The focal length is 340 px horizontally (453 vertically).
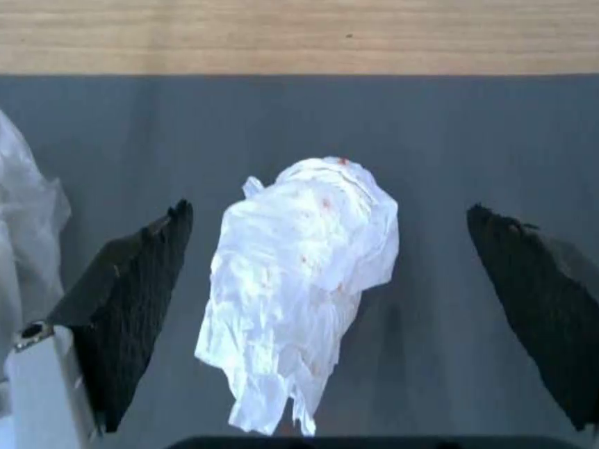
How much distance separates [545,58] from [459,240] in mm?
131

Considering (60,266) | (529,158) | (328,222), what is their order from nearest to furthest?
(328,222)
(60,266)
(529,158)

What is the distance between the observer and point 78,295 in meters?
0.078

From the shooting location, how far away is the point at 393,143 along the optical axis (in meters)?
0.187

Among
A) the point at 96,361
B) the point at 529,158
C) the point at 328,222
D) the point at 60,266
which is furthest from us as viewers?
the point at 529,158

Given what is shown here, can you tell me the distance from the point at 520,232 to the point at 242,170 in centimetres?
12.6

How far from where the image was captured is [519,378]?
0.150m

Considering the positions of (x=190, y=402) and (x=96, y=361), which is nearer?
(x=96, y=361)

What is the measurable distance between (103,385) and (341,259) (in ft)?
0.262

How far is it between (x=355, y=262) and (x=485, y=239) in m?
0.045

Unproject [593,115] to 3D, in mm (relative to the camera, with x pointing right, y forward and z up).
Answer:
(183, 203, 51)

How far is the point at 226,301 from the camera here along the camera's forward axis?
0.116 m

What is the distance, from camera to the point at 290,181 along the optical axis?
138 mm

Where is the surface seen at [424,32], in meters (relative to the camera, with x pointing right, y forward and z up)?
(0.083, 0.216, 0.095)

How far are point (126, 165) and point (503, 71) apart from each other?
0.753ft

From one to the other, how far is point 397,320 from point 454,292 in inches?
1.23

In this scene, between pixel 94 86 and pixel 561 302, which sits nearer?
pixel 561 302

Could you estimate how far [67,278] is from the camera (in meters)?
0.155

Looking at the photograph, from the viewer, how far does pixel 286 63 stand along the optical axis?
0.202 metres

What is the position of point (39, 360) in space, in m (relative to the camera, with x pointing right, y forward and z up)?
(-0.050, 0.065, -0.020)

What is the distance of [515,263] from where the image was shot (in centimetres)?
9.8

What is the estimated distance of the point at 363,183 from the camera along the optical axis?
14.3cm

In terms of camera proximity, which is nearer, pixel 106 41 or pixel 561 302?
pixel 561 302
